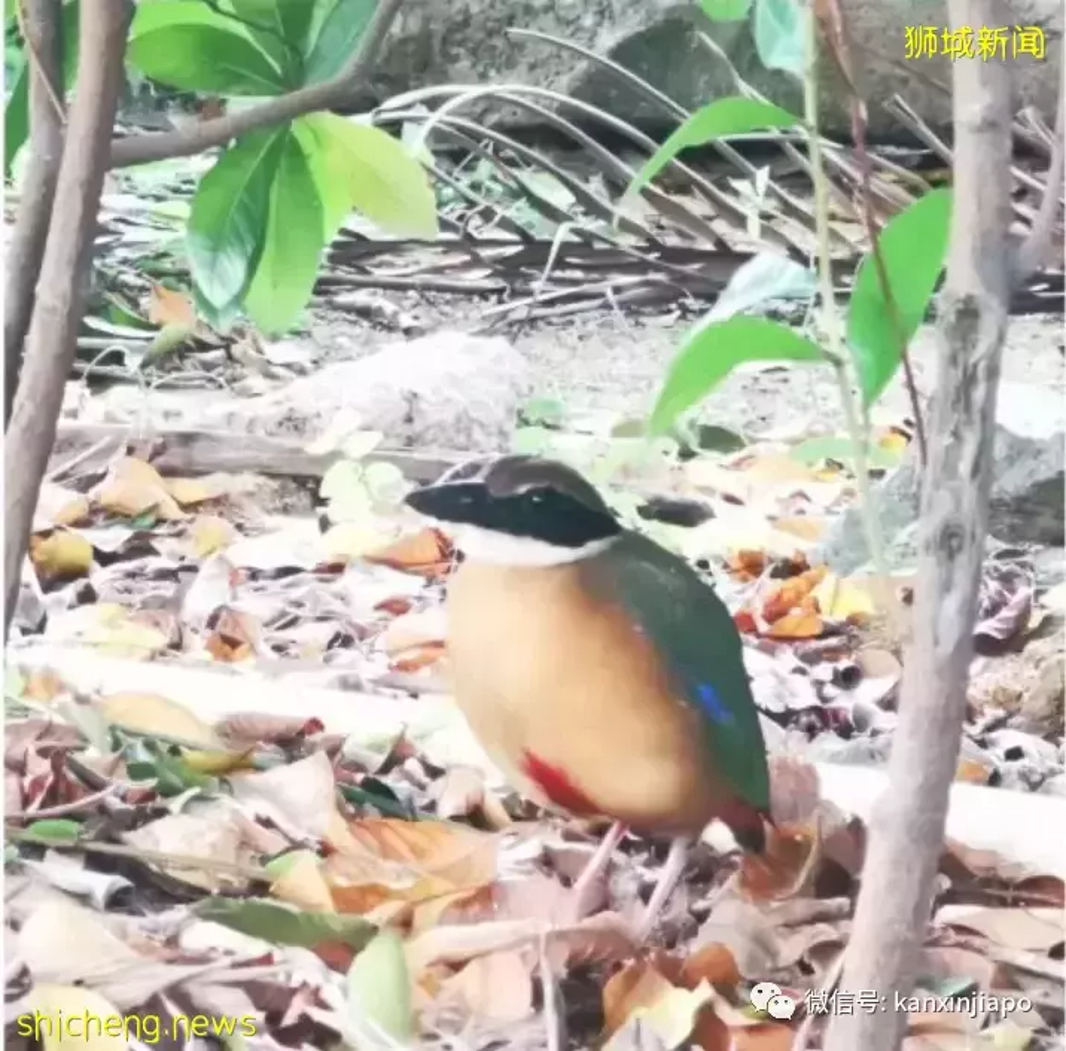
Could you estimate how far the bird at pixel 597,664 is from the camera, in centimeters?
Estimated at 65.8 centimeters.
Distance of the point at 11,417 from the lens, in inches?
27.0 inches or so.
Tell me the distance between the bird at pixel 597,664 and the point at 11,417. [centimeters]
I'd say 21.8 centimeters.
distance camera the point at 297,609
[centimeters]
69.7 centimeters, roughly.
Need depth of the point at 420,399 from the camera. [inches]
26.7 inches.
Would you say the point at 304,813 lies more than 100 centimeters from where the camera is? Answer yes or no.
No.
